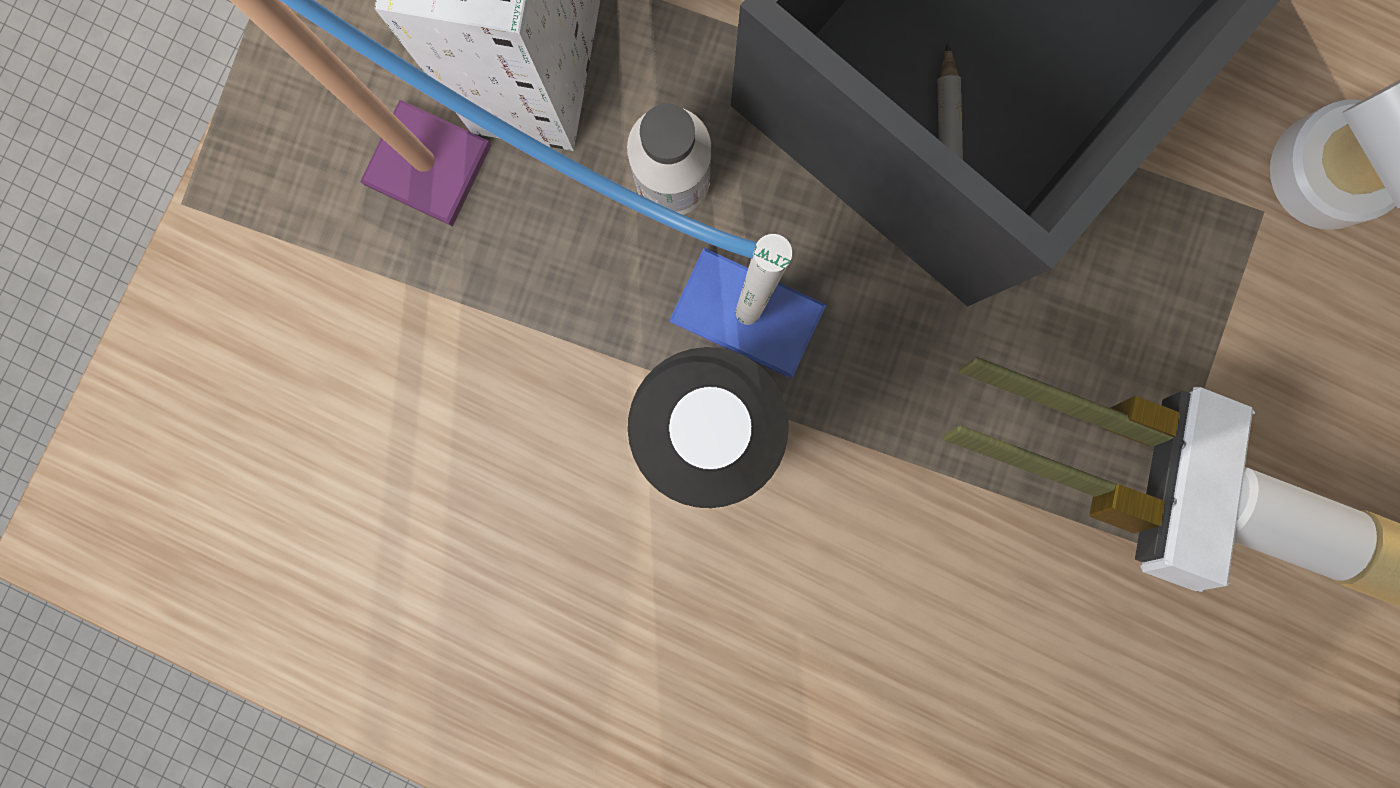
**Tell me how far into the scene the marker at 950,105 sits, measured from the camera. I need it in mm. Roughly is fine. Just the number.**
693

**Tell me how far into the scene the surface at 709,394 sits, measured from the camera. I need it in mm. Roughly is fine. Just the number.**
404

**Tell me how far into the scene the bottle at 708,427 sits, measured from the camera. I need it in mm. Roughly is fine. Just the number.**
404

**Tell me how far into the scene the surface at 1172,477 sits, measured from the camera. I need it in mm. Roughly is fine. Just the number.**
601

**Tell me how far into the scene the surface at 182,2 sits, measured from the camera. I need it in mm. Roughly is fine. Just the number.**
1669

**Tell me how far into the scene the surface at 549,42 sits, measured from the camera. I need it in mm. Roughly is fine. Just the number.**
569

